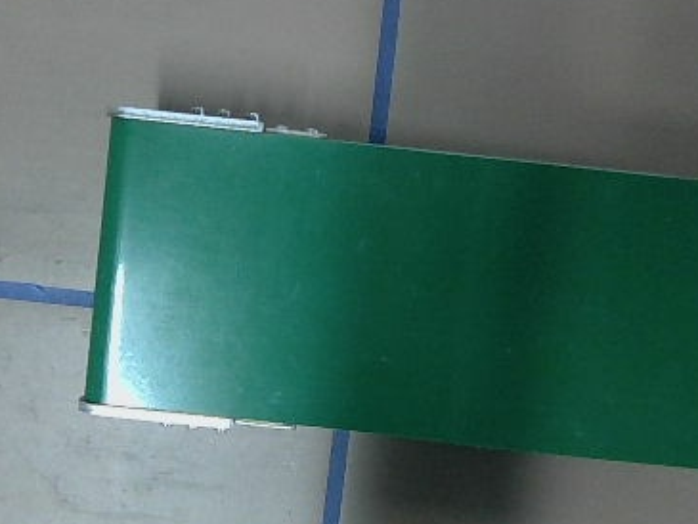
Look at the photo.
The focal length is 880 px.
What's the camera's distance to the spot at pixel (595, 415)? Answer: 461 mm
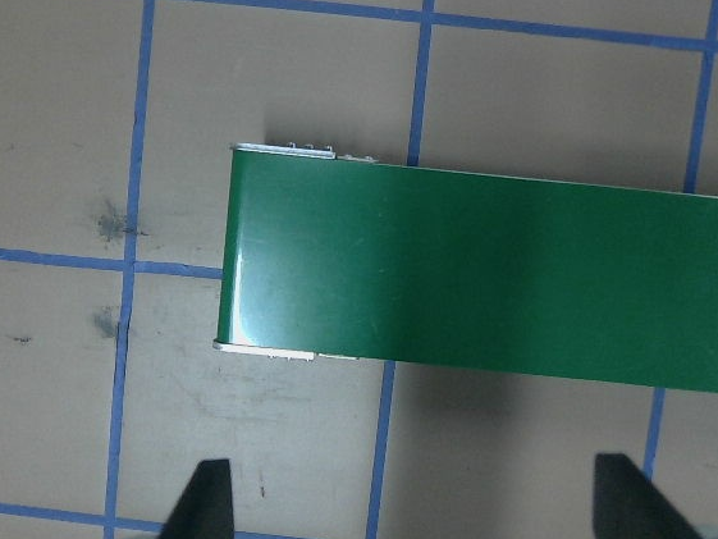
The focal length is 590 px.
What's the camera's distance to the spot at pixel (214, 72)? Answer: 514 mm
